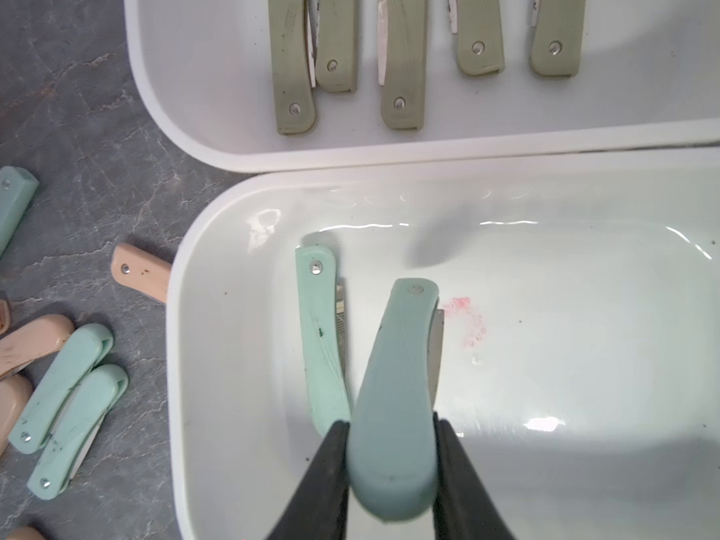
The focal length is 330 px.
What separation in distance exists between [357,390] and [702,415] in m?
0.169

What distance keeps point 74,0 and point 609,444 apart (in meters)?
0.389

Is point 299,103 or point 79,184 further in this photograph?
point 79,184

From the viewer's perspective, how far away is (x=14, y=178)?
22.3 cm

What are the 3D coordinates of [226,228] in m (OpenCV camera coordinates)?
(-0.060, -0.018, 0.157)

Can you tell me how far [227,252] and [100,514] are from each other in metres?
0.200

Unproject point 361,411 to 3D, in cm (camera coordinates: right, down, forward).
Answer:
(0.1, 3.3, 8.7)

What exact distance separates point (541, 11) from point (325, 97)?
113 millimetres

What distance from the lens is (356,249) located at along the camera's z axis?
0.183 m

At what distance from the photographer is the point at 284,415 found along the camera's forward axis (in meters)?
0.201

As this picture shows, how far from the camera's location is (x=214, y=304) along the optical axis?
16.0 cm

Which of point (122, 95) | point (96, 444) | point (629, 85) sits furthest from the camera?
point (96, 444)

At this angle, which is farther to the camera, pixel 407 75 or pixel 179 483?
pixel 407 75

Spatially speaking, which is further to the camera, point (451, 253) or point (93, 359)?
point (93, 359)

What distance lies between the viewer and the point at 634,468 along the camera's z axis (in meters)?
0.160

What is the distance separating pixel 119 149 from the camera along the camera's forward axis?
0.214 meters

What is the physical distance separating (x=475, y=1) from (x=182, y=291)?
18.6cm

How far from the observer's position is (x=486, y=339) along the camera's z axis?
17.1 centimetres

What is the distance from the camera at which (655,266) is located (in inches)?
5.92

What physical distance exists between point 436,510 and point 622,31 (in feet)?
0.650

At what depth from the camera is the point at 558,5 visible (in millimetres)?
144

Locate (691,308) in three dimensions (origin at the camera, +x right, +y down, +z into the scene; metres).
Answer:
(0.158, 0.017, 0.148)

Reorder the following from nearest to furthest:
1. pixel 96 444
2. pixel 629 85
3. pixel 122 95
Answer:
pixel 629 85, pixel 122 95, pixel 96 444
